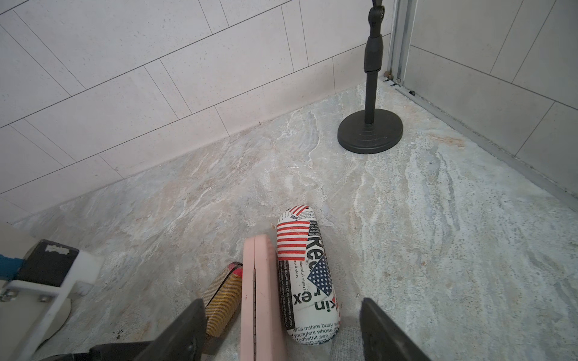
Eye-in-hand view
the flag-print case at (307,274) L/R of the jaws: right
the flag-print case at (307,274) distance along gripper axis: 0.104 m
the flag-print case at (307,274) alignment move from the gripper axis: 0.030 m right, 0.093 m down
